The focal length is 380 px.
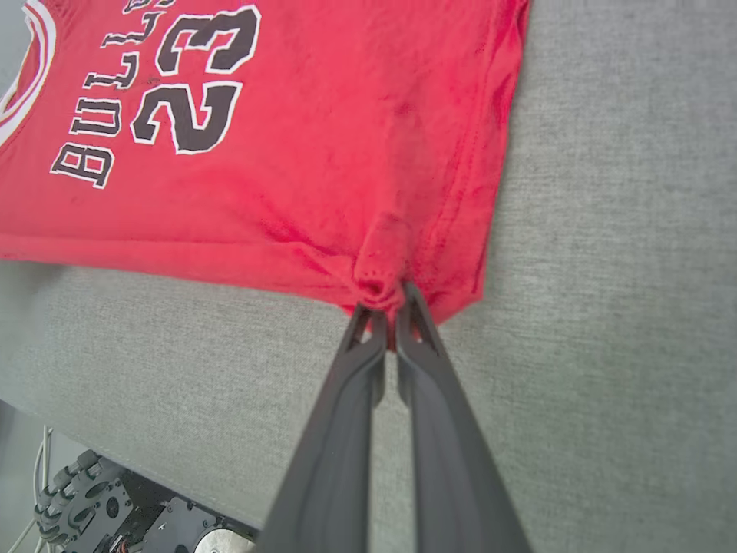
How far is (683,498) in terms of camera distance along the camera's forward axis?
0.361ft

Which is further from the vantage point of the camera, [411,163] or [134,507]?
[134,507]

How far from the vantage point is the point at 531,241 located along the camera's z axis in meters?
0.135

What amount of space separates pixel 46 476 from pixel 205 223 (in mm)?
985

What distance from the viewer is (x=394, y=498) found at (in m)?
0.146

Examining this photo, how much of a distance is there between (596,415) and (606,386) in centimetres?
1.1

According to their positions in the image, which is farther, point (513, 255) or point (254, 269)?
point (254, 269)

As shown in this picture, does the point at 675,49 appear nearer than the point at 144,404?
Yes

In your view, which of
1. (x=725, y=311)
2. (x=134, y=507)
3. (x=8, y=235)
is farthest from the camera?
(x=134, y=507)

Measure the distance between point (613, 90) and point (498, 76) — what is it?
0.042 meters

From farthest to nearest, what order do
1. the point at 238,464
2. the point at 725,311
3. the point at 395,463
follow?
the point at 238,464
the point at 395,463
the point at 725,311

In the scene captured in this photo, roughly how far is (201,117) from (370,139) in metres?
0.108

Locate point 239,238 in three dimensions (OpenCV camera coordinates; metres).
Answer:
(-0.060, -0.018, 0.178)

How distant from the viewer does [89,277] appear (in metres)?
0.239

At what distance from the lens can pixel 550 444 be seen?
0.127 metres

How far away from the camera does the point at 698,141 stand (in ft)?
0.389

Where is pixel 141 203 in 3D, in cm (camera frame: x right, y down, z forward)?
(-12.6, -4.1, 21.2)

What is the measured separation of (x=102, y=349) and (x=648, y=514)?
279mm

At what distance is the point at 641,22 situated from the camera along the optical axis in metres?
0.131

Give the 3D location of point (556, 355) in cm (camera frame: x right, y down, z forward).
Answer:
(6.6, 2.8, 12.9)

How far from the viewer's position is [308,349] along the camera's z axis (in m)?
0.169

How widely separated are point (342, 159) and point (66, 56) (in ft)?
0.949

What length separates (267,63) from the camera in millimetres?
195
